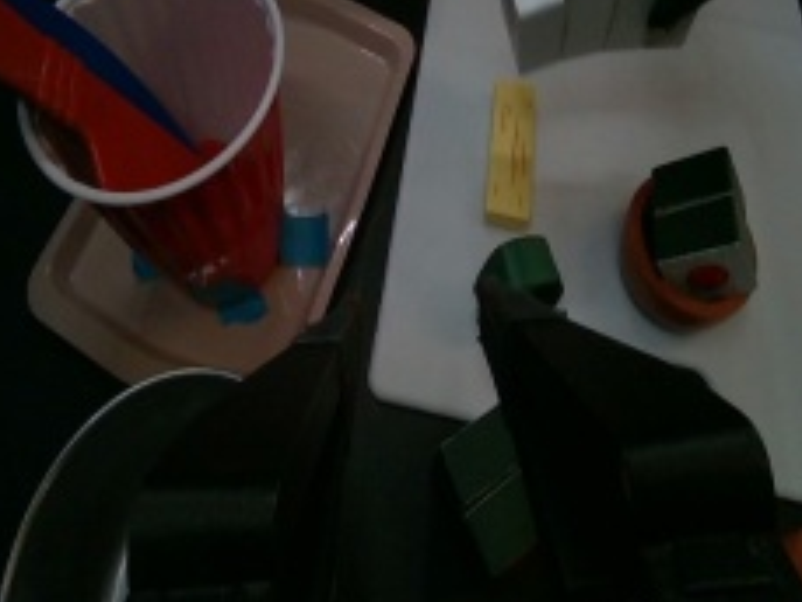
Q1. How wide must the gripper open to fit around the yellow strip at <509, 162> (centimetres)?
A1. roughly 1.9 centimetres

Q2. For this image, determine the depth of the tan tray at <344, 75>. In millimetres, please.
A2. roughly 261 millimetres

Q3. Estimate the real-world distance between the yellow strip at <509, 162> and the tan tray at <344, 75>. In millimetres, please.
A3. roughly 84 millimetres

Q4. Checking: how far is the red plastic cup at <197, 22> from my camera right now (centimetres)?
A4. roughly 19.3 centimetres

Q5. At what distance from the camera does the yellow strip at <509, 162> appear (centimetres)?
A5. roughly 23.9 centimetres

